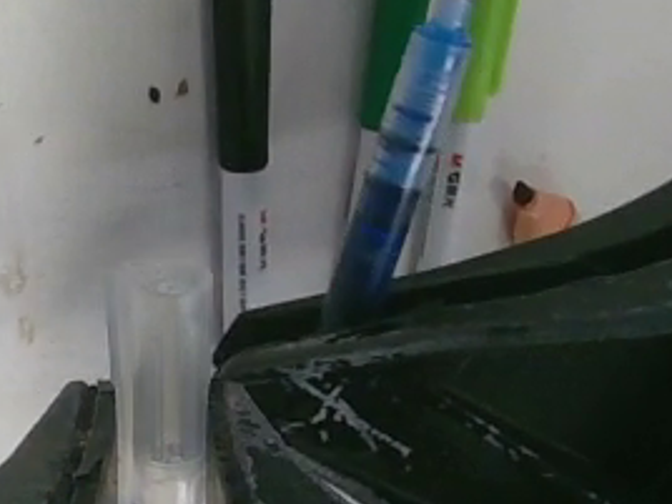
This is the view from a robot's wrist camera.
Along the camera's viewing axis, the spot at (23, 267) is 189 mm out.
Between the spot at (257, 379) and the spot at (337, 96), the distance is 95 mm.
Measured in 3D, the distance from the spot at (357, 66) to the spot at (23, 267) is 97 mm.
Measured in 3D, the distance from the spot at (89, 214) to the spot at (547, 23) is 156 mm.
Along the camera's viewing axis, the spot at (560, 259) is 176 mm out.
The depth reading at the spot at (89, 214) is 197 mm.
